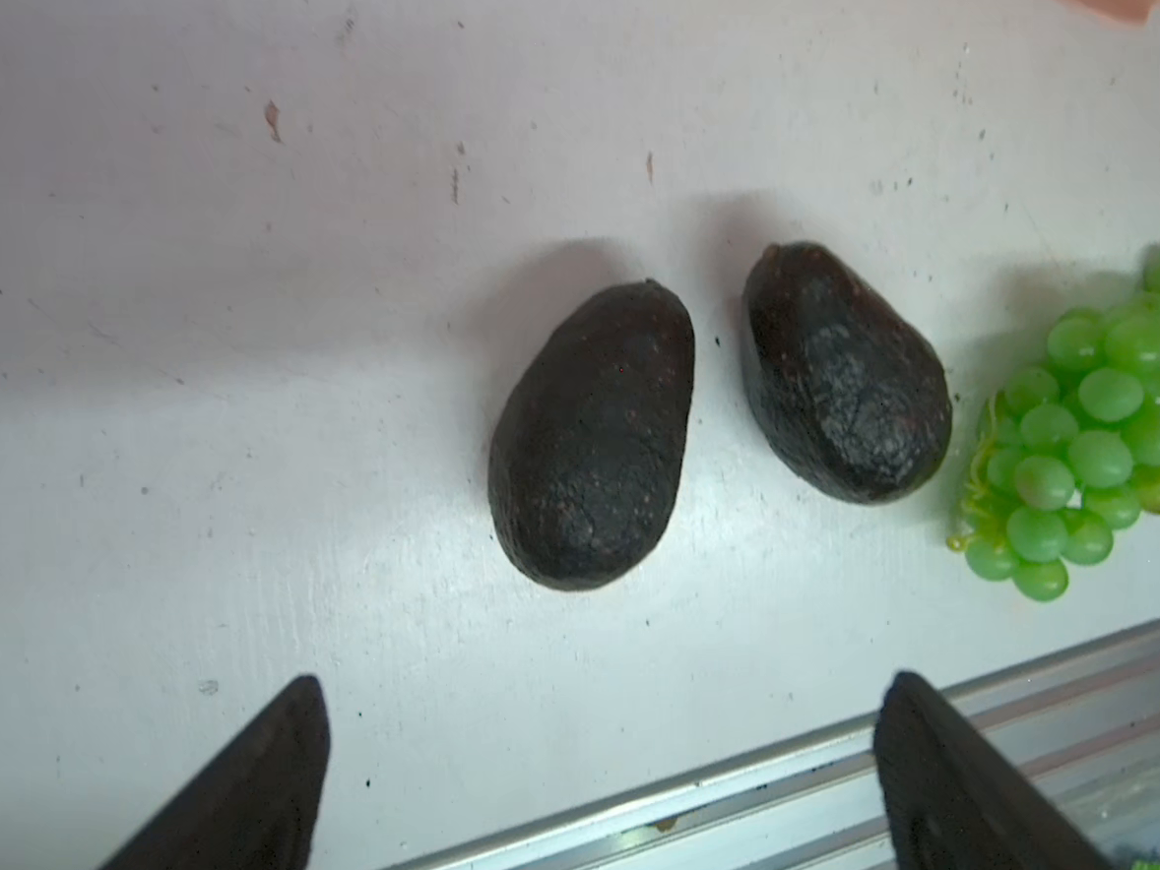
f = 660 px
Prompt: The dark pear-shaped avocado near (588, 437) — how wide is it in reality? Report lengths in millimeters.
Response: approximately 55 mm

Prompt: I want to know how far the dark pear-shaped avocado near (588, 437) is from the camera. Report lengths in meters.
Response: approximately 0.181 m

